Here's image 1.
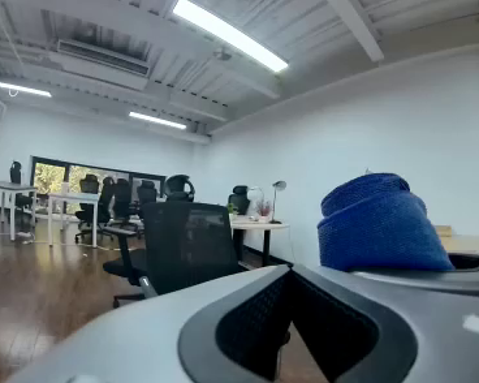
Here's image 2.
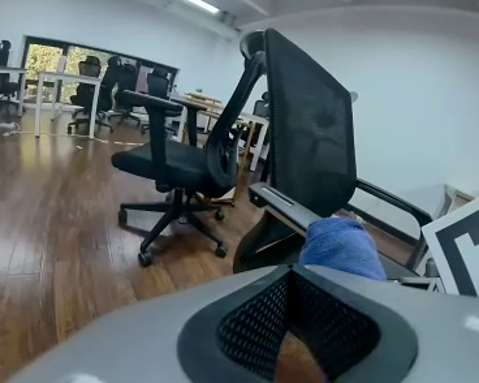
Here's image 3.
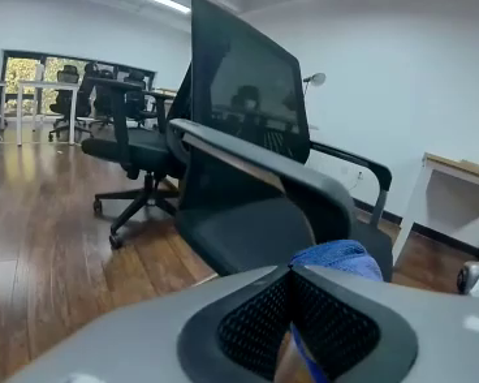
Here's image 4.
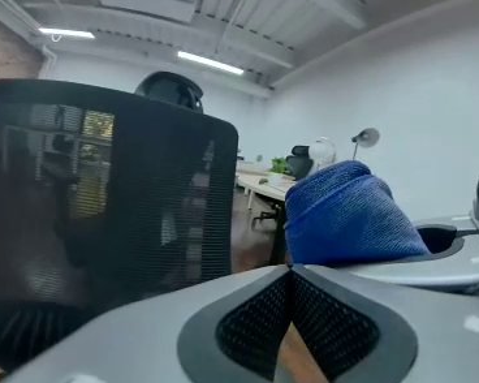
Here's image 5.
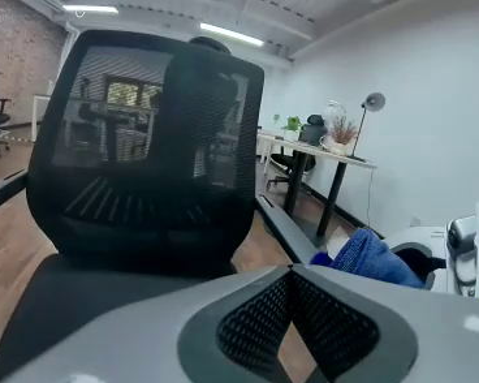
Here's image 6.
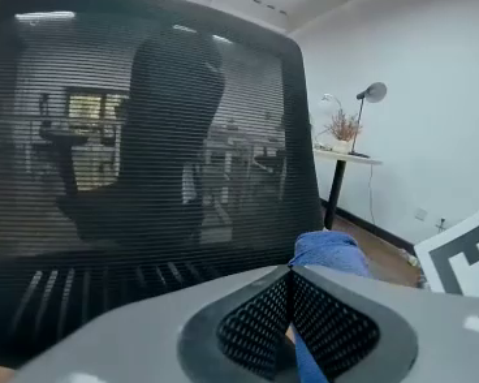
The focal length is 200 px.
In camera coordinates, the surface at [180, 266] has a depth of 0.20 m.
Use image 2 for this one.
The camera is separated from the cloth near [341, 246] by 0.17 m.
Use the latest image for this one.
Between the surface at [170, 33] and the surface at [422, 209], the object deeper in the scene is the surface at [422, 209].
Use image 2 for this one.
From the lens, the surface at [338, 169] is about 0.58 m away.
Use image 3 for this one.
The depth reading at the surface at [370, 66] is 1.58 m.
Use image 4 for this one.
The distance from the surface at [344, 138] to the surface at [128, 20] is 4.34 m.
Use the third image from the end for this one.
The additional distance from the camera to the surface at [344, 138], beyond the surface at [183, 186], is 1.67 m.
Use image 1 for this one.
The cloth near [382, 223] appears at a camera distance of 0.10 m.
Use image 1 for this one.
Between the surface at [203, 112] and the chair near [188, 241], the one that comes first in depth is the chair near [188, 241].
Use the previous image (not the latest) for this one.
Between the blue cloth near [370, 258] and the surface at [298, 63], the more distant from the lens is the surface at [298, 63].
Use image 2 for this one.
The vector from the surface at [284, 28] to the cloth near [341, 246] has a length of 3.81 m.
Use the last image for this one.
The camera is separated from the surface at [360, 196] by 1.77 m.
